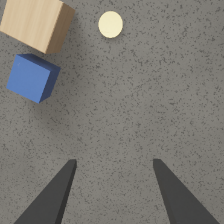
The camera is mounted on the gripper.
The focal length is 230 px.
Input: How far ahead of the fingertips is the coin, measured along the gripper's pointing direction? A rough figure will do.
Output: About 8 cm.
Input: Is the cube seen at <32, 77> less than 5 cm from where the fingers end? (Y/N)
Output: N.
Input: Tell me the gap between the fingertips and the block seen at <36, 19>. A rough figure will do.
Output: About 11 cm.
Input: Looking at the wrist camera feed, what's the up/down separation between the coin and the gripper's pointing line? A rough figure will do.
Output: Up: 8 cm.
